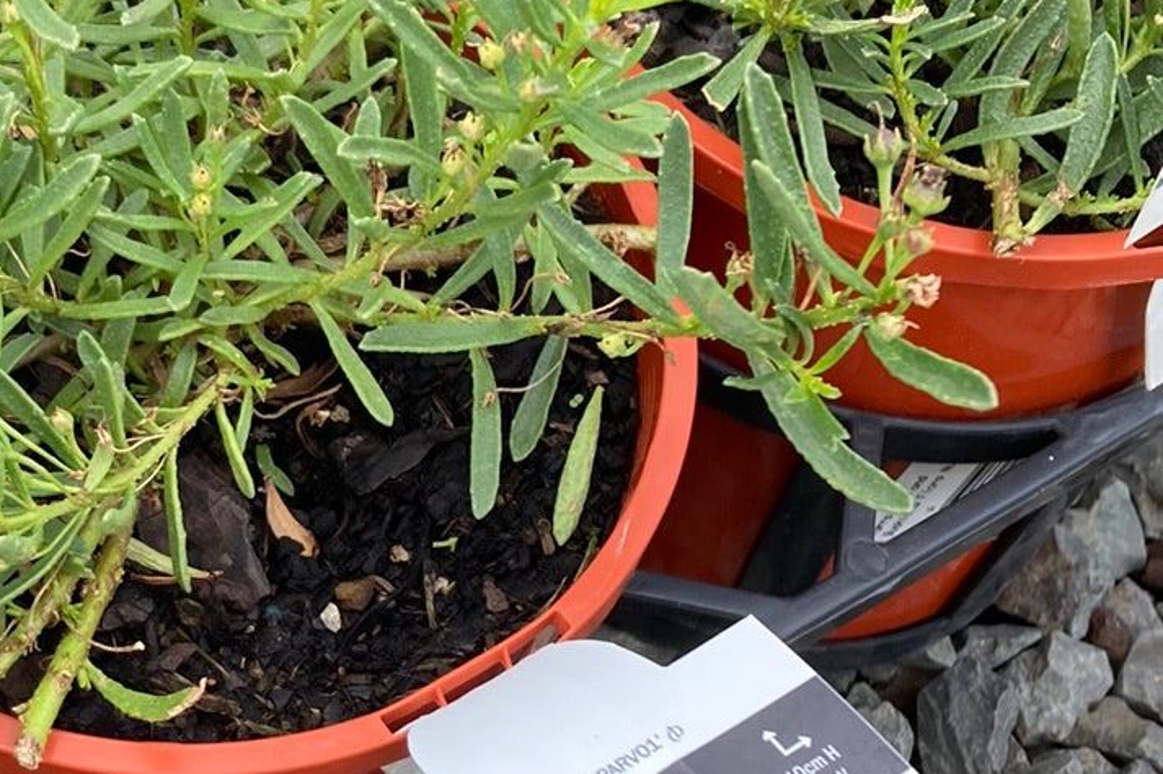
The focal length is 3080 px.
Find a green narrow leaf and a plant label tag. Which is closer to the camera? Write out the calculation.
Green narrow leaf: at (485, 437), depth ≈ 39.1 cm
Plant label tag: at (935, 492), depth ≈ 47.3 cm
Depths: 39.1 < 47.3
Answer: green narrow leaf
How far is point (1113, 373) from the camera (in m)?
0.464
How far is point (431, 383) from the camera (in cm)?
42.4
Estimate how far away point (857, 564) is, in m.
0.441
